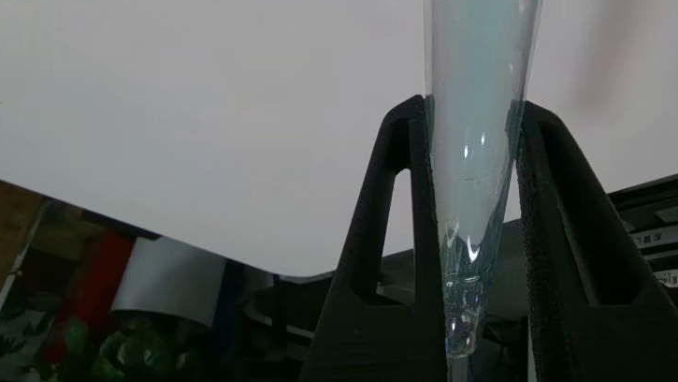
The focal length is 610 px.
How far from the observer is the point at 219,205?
396 mm

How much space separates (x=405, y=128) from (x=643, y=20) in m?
0.116

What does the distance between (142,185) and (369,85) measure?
0.641ft

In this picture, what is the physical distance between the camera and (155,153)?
0.343 meters

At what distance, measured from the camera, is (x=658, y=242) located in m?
0.311

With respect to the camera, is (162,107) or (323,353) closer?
(323,353)

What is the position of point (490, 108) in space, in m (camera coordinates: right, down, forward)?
(0.028, -0.015, 0.107)

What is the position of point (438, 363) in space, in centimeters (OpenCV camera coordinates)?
(1.3, 2.2, 7.7)

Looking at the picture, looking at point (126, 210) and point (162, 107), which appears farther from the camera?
point (126, 210)

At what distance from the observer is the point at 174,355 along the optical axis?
2176mm

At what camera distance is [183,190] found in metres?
0.384

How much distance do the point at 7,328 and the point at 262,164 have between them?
354.2 cm

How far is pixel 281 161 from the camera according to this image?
0.326 meters

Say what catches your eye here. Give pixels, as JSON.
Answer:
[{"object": "near-empty tube", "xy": [486, 41]}]

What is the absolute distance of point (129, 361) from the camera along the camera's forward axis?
6.914 feet

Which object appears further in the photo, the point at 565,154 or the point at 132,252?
the point at 132,252

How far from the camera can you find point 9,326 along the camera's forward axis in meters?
3.402

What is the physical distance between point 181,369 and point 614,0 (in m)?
2.173
